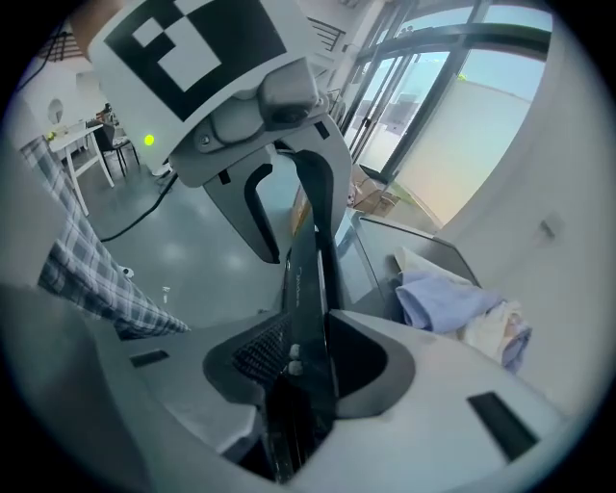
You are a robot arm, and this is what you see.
> Which is at a greater distance from the camera, pixel (183, 318) or pixel (407, 218)? Reply in plain English.
Between pixel (183, 318) and pixel (407, 218), the object deeper in the scene is pixel (407, 218).
> Would you say pixel (334, 201) sits under 20 centimeters away from the camera?
yes
> What's the depth to pixel (230, 169)? Reply in plain English.
From the lens, pixel (230, 169) is about 8 centimeters away.
> Please tell me the depth of pixel (410, 322) as seen from the camera. Reply in plain English.
The distance from the camera to pixel (410, 322) is 10 centimeters.
> Which of pixel (344, 200) and pixel (422, 194) is at the front, depth-wise? Reply in plain English.
Looking at pixel (344, 200) and pixel (422, 194), the camera sits closer to pixel (344, 200).
> From pixel (334, 201), how far is pixel (183, 318)? Reply in plain English.
The distance separating pixel (334, 201) and pixel (183, 318) is roughly 106 centimeters.
> How far is pixel (407, 218) away from pixel (230, 169)? Reply in plain English.
The vector from pixel (407, 218) to pixel (230, 169) has a length of 154 centimeters.
